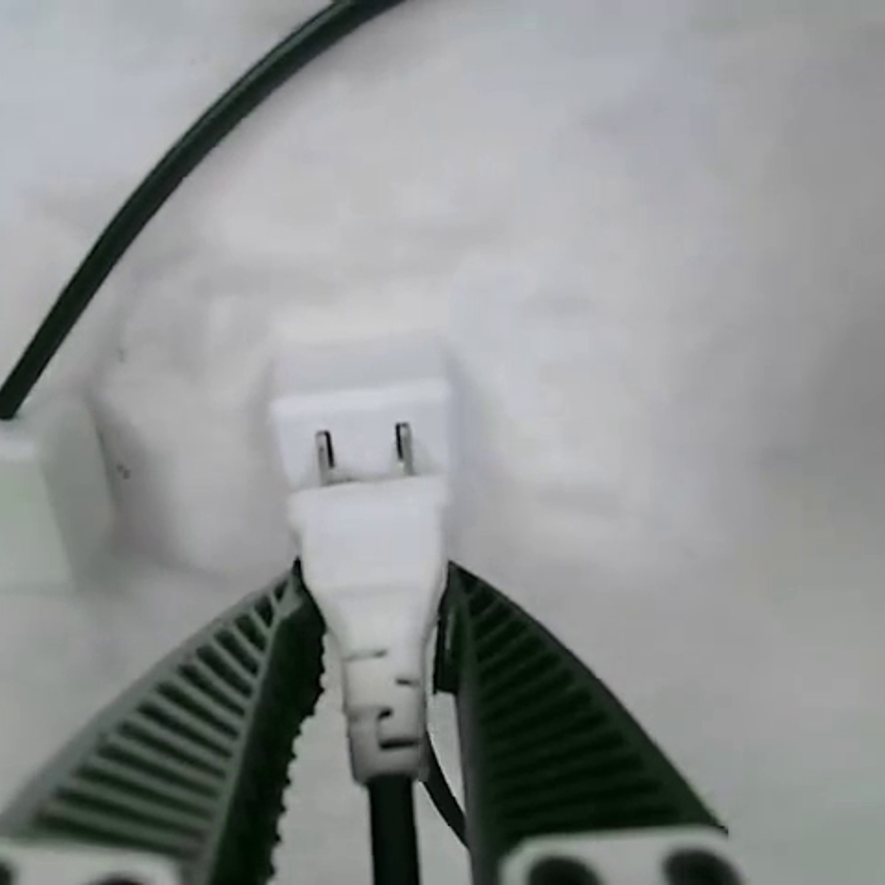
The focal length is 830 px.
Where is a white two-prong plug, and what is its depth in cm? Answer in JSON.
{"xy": [382, 552], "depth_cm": 12.0}
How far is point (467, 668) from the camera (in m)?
0.107
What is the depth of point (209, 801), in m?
0.085
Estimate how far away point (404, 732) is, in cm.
11.3
